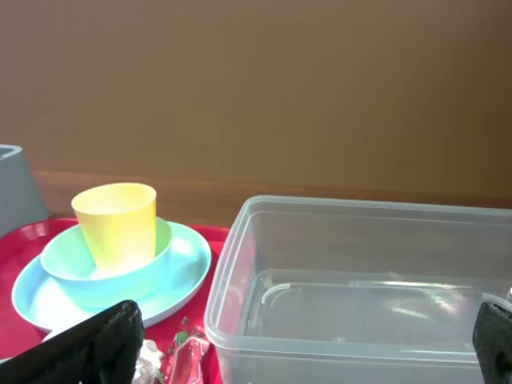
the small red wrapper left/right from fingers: Left by 10.4 cm.
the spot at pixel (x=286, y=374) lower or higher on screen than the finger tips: Lower.
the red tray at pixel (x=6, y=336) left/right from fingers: Left by 26.2 cm.
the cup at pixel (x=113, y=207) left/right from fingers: Left by 19.5 cm.
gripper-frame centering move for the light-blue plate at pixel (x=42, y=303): Left by 25.2 cm, down by 15.9 cm.
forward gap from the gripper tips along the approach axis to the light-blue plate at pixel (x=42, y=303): 17.5 cm.
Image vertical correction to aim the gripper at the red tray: Down.
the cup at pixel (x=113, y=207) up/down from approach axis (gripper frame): Down by 8.6 cm.
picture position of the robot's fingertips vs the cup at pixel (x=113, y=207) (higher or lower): Lower.
